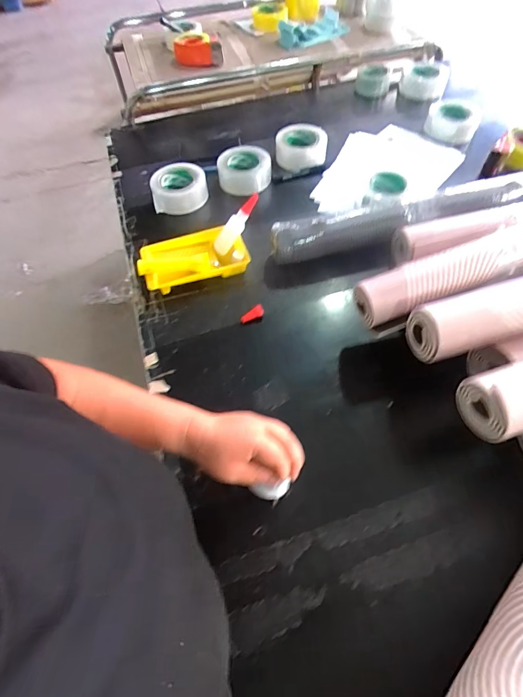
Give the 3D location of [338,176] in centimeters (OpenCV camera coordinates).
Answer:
(19.0, -42.5, 89.9)

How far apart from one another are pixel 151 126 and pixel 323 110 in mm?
568

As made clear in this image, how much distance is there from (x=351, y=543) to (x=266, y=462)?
0.614 ft

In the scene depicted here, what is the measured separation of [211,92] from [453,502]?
1.272 m

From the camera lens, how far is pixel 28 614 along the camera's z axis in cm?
17.3

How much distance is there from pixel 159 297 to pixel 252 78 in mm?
854

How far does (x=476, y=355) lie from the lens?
0.536 m

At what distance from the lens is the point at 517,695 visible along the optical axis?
1.100 feet

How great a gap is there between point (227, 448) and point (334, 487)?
0.205 meters

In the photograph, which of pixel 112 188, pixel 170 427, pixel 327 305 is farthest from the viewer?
pixel 112 188

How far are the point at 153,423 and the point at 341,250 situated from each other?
0.503 metres

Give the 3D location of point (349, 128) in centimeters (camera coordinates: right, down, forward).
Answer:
(24.5, -61.0, 100.9)

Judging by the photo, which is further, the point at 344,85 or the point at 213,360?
the point at 344,85

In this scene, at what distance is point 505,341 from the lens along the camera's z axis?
52.8 cm

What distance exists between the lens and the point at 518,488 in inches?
20.24

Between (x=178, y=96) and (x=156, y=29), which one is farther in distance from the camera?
(x=156, y=29)

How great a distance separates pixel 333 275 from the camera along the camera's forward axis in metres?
0.728

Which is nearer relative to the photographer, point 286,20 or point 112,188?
point 286,20

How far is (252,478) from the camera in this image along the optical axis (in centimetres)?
41.7

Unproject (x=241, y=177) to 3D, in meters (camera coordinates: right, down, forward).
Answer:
(-0.047, -0.415, 0.884)

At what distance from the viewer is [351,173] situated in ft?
2.905

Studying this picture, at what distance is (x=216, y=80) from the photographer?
43.70 inches

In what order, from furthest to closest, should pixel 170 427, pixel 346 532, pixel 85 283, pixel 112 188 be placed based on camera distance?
pixel 112 188, pixel 85 283, pixel 346 532, pixel 170 427
